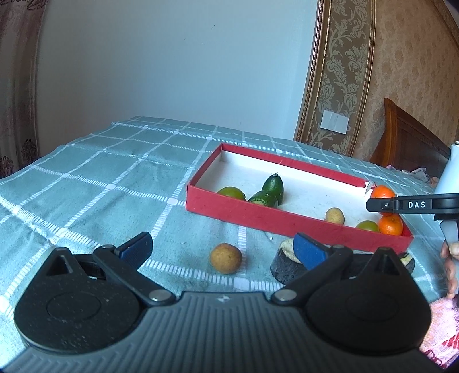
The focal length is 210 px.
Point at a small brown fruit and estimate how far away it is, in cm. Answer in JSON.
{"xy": [225, 257], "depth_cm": 16.3}
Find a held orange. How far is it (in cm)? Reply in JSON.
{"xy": [381, 191], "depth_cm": 23.6}
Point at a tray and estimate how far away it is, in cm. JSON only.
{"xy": [287, 221], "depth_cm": 21.8}
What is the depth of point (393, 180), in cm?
55.8
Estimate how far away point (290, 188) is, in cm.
34.3
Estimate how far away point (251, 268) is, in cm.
18.2
